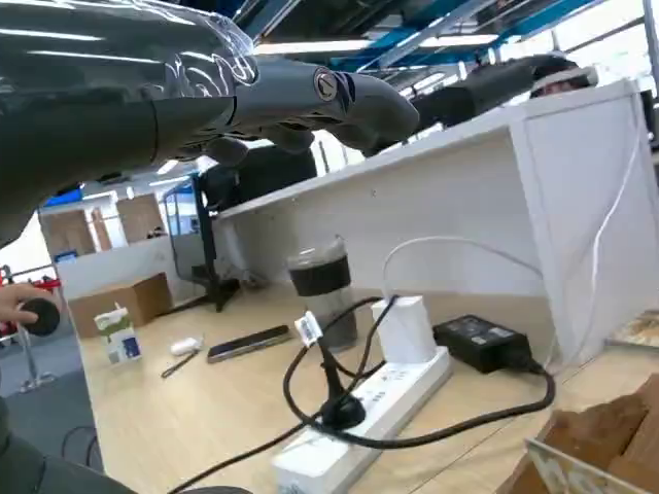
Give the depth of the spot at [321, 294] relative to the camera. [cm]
around 57.8 centimeters

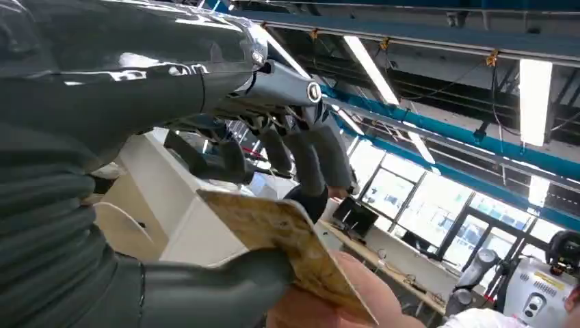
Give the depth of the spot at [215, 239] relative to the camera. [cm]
around 51.8 centimeters

